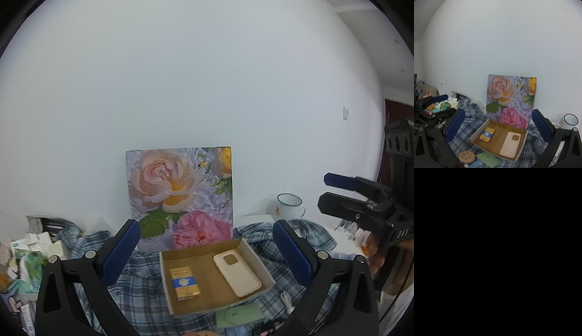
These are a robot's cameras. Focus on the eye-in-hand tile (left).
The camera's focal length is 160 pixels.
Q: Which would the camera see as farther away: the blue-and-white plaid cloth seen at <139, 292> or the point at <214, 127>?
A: The point at <214, 127>
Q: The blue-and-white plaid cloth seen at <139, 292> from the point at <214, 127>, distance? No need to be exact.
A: About 50 cm
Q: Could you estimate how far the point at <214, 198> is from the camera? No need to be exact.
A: About 46 cm
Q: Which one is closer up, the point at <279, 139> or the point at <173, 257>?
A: The point at <173, 257>
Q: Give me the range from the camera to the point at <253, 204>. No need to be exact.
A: About 63 cm
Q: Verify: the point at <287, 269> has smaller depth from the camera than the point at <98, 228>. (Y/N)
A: Y
